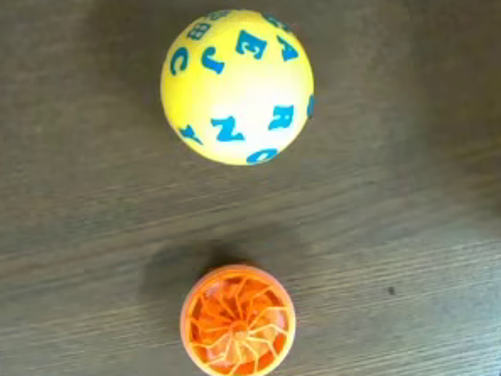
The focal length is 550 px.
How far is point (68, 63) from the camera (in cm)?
27.2
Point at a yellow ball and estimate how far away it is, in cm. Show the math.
Pixel: (237, 78)
Opposite edges: (237, 10), (237, 164)
Apparent size = 164 - 10 = 154 px
Actual size ≈ 6.2 cm
Distance from the camera = focal length × actual size / apparent size = 550 × 6.2 / 154 = 22.1 cm
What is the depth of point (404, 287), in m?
0.27
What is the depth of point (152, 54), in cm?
27.4
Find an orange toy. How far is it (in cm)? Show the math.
Pixel: (237, 322)
Opposite edges: (181, 323), (294, 323)
Apparent size = 294 - 181 = 113 px
Actual size ≈ 5.1 cm
Distance from the camera = focal length × actual size / apparent size = 550 × 5.1 / 113 = 24.8 cm
